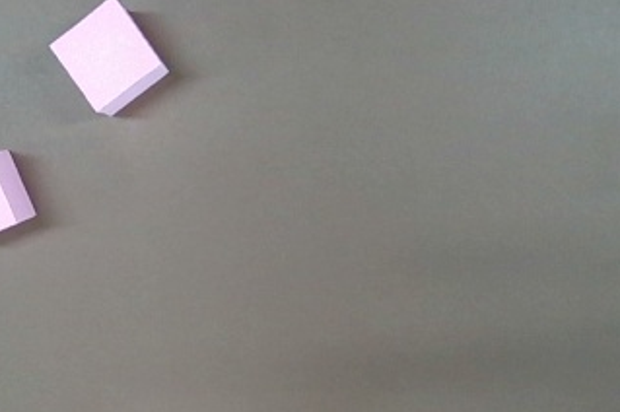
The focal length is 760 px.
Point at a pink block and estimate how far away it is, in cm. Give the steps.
Position in the image: (111, 63)
Edge pixels: (76, 82), (140, 34)
Span in the image = sqrt((140 - 76)^2 + (82 - 34)^2) = 80 px
Actual span ≈ 5.9 cm
Depth = focal length * actual span / span in the image = 760 * 5.9 / 80 = 56.0 cm
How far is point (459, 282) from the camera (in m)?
0.636
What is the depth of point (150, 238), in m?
0.644
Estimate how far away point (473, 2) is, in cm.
58.9
